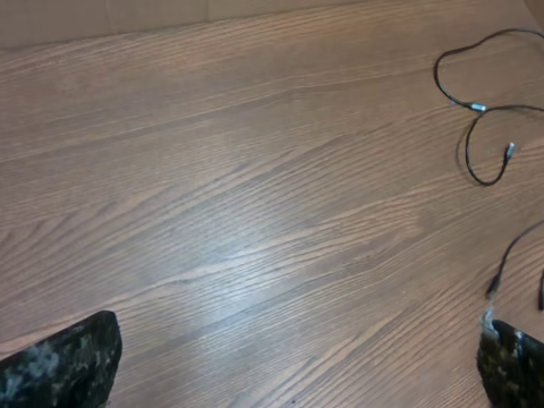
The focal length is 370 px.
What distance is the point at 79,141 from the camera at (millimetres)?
511
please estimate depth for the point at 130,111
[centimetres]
53.7
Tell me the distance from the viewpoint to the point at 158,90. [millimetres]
555
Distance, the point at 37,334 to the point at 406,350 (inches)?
18.1
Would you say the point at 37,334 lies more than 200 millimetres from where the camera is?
Yes
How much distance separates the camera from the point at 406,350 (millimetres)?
501
